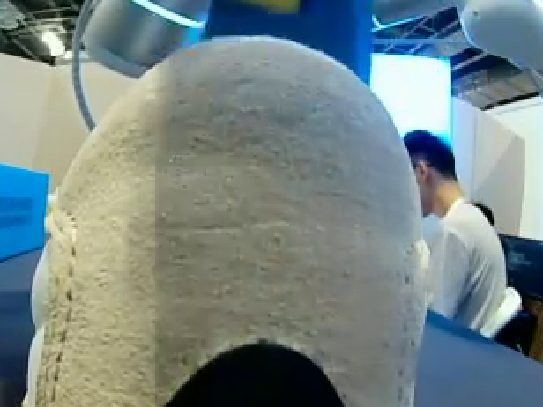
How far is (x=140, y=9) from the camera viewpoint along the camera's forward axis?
0.280m

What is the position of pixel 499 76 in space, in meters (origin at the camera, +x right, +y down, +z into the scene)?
(2.846, -1.686, 3.809)

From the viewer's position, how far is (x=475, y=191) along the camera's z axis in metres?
2.392

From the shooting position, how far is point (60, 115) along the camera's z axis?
94.42 inches

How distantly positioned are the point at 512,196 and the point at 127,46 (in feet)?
10.012

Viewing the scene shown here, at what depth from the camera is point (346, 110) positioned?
6.1cm

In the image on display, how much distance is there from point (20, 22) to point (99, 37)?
600.8cm

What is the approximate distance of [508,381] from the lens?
0.249 meters

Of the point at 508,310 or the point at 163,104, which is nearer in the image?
the point at 163,104

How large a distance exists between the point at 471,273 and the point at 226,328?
979 millimetres

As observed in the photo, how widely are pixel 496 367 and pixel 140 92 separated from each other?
1.200 feet

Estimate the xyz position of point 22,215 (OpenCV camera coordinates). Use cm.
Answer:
(-38.5, 0.4, 49.1)

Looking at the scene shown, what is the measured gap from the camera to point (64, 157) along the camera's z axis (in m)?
2.391

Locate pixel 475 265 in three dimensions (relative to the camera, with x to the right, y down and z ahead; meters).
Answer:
(0.536, 0.131, 0.862)

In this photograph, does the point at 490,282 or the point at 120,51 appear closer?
the point at 120,51

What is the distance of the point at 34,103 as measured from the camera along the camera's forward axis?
7.673ft

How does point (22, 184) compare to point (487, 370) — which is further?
point (22, 184)

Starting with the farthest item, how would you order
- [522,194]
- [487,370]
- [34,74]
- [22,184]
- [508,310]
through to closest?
[522,194], [34,74], [508,310], [22,184], [487,370]

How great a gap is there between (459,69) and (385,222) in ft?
16.608

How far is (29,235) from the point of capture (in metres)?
0.521

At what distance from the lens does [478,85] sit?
4.017 m

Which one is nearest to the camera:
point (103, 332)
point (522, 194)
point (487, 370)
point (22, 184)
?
point (103, 332)

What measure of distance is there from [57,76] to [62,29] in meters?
3.331
